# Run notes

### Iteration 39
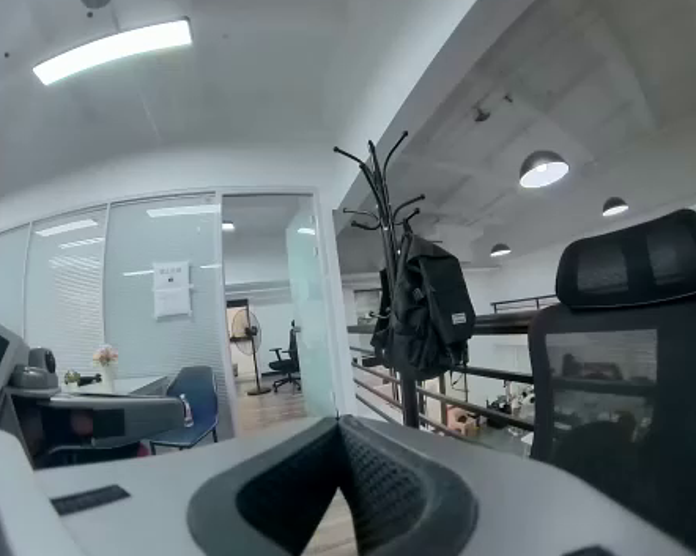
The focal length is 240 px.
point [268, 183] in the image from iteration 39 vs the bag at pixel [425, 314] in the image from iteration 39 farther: Point [268, 183] in the image from iteration 39.

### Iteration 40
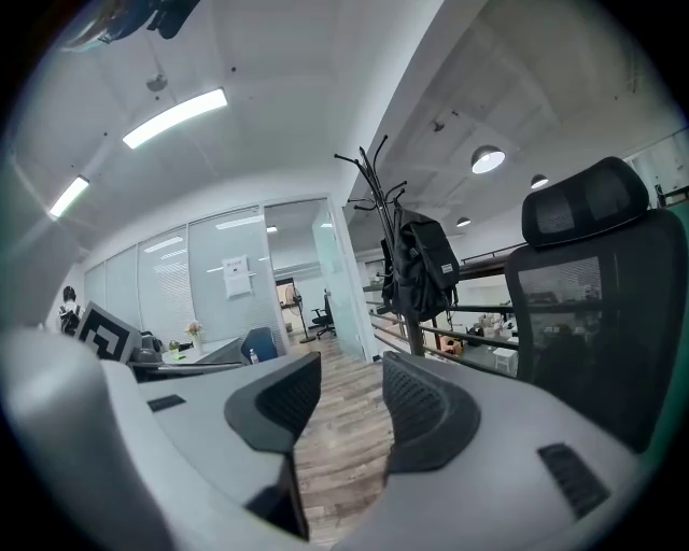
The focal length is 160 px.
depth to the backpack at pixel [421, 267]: 0.51m.
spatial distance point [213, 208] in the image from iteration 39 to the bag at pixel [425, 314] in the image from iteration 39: 2.09m.
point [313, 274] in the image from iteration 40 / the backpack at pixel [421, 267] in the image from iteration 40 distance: 3.74m.
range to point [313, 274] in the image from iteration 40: 4.06m.
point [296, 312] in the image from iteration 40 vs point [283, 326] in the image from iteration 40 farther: Point [296, 312] in the image from iteration 40.
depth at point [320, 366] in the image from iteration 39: 2.23m.
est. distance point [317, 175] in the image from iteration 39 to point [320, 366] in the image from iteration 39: 1.89m.
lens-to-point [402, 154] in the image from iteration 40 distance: 2.55m.
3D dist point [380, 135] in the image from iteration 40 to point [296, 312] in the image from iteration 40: 3.93m.
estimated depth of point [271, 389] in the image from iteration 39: 3.54m.
